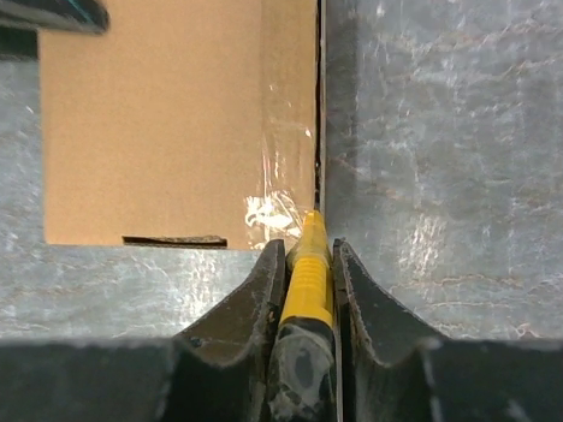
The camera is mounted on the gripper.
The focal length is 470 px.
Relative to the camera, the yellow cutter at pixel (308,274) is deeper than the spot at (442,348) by 8.2 centimeters.
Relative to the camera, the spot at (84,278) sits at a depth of 26.5 centimeters.
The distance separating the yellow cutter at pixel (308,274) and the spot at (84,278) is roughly 18.9 centimeters.
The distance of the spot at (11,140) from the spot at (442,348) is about 28.4 centimeters.
